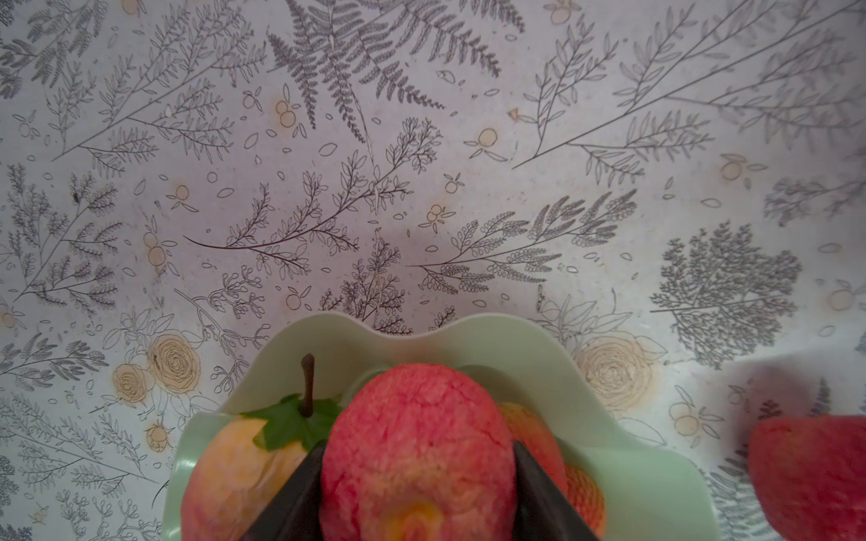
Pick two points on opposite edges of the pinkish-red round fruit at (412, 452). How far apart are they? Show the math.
Real span ≈ 4.7 cm
Endpoints: (325, 452), (512, 452)
Span in pixels = 512 - 325 = 187 px
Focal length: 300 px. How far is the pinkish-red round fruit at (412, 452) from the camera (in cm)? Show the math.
Depth = focal length × real span / span in pixels = 300 × 4.7 / 187 = 7.5 cm
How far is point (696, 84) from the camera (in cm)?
13.3
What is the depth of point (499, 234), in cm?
15.5
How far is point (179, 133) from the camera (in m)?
0.175
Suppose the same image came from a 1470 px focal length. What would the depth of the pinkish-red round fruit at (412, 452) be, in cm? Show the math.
Depth = focal length × real span / span in pixels = 1470 × 4.7 / 187 = 36.9 cm
